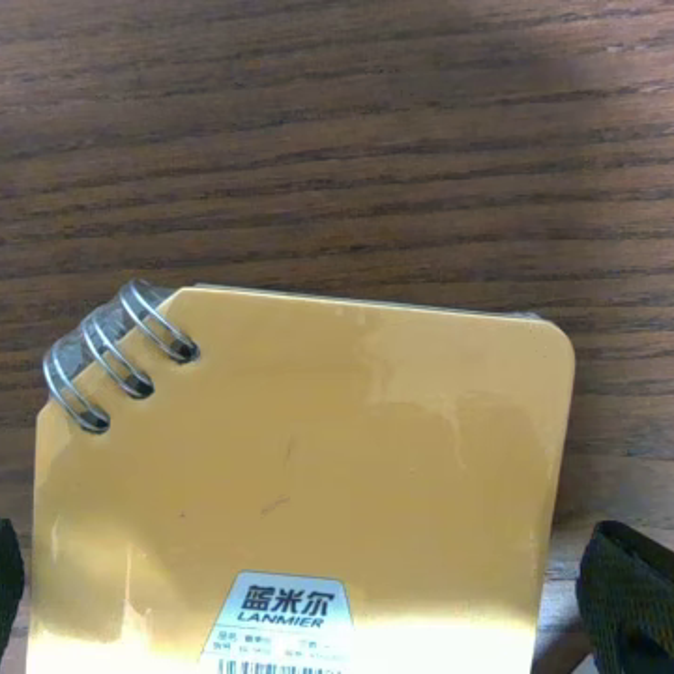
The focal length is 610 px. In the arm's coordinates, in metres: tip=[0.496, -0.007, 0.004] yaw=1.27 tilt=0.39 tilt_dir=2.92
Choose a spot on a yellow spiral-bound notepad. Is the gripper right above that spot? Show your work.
Yellow spiral-bound notepad: pixel (300, 442)
Spot straight below the gripper: (288, 553)
Error right in the picture ≈ 0.002 m
Error up in the picture ≈ 0.018 m
Picture right, in the arm's axes = (cos(yaw), sin(yaw)) = (cos(1.27), sin(1.27)) = (0.296, 0.955)
Picture up, in the arm's axes = (-sin(yaw), cos(yaw)) = (-0.955, 0.296)
Move = error right * picture right + error up * picture up = 0.002 * (0.296, 0.955) + 0.018 * (-0.955, 0.296) = (-0.017, 0.007) m
Target = tip + move = (0.496, -0.007) + (-0.017, 0.007) = (0.479, 0.000) m
Distance to move = sqrt((-0.017)^2 + 0.007^2) = 0.018 m
Lined up (within 0.02 m)? 0.018 < 0.02, so yes
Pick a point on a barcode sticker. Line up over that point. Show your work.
Barcode sticker: pixel (283, 624)
Spot straight below the gripper: (288, 553)
Error right in the picture ≈ -0.001 m
Error up in the picture ≈ -0.011 m
Picture right, in the arm's axes = (cos(yaw), sin(yaw)) = (cos(1.27), sin(1.27)) = (0.296, 0.955)
Picture up, in the arm's axes = (-sin(yaw), cos(yaw)) = (-0.955, 0.296)
Move = error right * picture right + error up * picture up = -0.001 * (0.296, 0.955) + (-0.011) * (-0.955, 0.296) = (0.010, -0.004) m
Target = tip + move = (0.496, -0.007) + (0.010, -0.004) = (0.506, -0.011) m
Distance to move = sqrt(0.010^2 + (-0.004)^2) = 0.011 m
Lined up before moving (within 0.02 m)? 0.011 < 0.02, so yes
